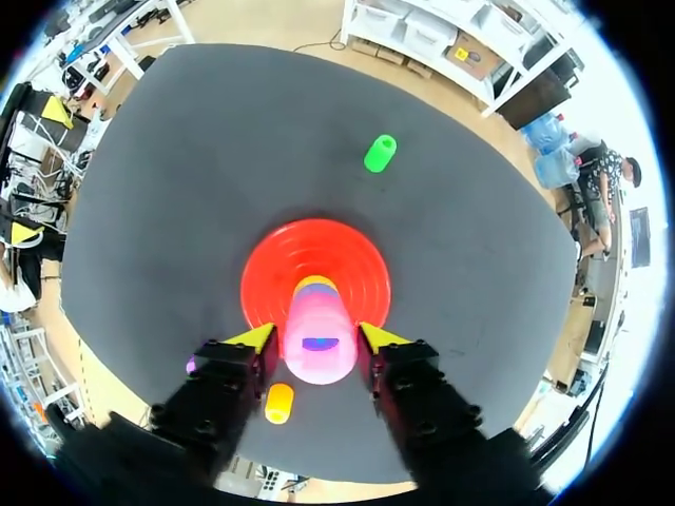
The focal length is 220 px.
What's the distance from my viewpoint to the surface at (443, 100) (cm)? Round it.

roughly 100 centimeters

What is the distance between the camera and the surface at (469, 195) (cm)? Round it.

roughly 27 centimeters

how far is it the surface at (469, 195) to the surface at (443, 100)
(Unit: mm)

roughly 1202 millimeters

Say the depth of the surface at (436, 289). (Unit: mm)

roughly 264 millimeters

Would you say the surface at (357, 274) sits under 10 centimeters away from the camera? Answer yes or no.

no

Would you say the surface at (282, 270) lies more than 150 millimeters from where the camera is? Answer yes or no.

yes

